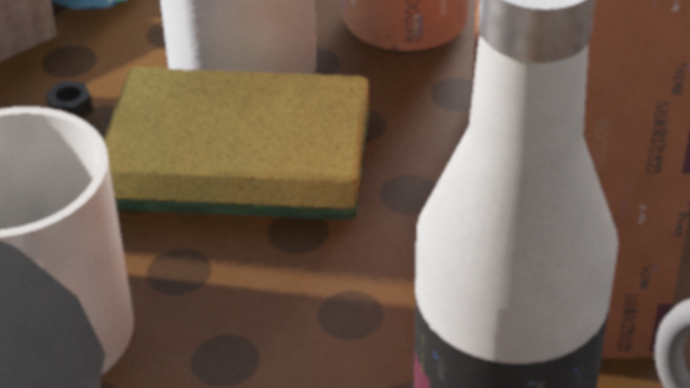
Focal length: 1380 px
(1) Depth ordering question: point (641, 355) in front of point (541, 85) relative to the camera?
Solution: nope
(2) Depth ordering question: point (567, 258) in front of point (164, 176) relative to the camera?
Solution: yep
(3) Depth ordering question: point (132, 57) in front of point (499, 309) relative to the camera?
Solution: nope
